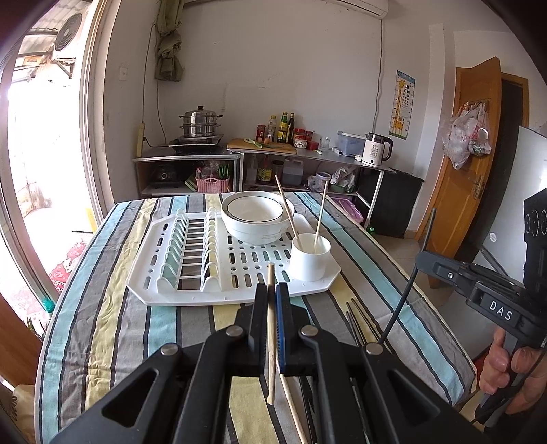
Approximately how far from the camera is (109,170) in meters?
0.89

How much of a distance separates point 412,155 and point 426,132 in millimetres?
309

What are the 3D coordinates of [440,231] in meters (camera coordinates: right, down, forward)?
(1.509, -0.032, 1.421)

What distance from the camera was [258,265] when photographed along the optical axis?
1.281 feet

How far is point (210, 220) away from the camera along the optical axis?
0.49 metres

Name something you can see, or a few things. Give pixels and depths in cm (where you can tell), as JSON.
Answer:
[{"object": "white cup", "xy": [310, 256], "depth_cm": 32.9}, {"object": "white drying rack", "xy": [191, 294], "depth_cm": 30.7}, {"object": "wooden chopstick", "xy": [271, 328]}]

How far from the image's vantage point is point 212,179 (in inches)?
49.78

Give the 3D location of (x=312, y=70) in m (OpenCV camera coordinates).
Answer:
(0.332, -1.308, 1.266)

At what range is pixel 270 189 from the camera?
1.67 meters

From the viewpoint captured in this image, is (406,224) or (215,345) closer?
(215,345)

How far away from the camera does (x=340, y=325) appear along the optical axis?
296 mm

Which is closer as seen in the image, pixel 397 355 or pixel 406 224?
pixel 397 355

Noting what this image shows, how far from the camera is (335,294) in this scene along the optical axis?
0.35 meters

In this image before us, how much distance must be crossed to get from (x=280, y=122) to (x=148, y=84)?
106.0 centimetres

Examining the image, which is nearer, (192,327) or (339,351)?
(339,351)

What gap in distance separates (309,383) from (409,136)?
2.21 metres

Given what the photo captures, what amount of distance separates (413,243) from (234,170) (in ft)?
6.26

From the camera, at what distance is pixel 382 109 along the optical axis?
142.8 cm
